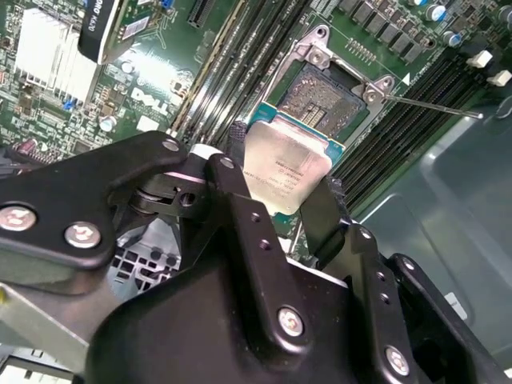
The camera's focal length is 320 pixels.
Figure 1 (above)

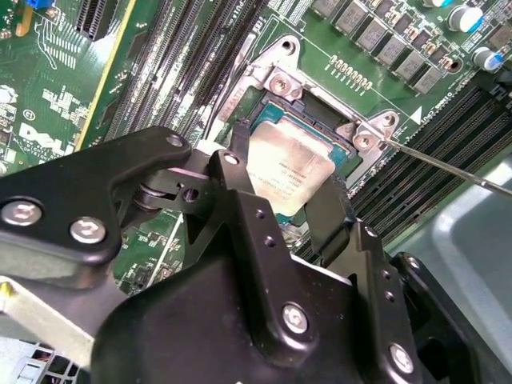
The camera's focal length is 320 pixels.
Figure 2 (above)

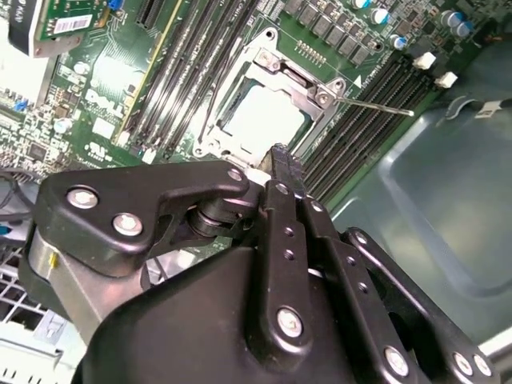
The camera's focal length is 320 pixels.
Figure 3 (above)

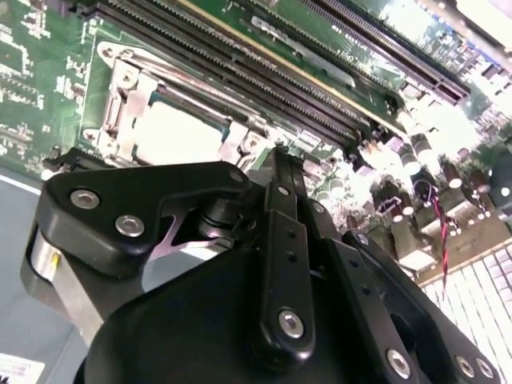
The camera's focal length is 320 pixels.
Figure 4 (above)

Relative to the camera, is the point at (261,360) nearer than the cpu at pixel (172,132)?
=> Yes.
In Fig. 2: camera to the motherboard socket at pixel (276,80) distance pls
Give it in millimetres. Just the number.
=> 127
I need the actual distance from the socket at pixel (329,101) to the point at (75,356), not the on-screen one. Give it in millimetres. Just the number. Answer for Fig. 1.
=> 199
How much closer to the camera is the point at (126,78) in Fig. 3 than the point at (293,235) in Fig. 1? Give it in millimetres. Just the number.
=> 80
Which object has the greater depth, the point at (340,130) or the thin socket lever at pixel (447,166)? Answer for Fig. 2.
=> point at (340,130)
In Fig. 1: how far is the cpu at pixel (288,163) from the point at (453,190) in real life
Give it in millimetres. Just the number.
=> 132
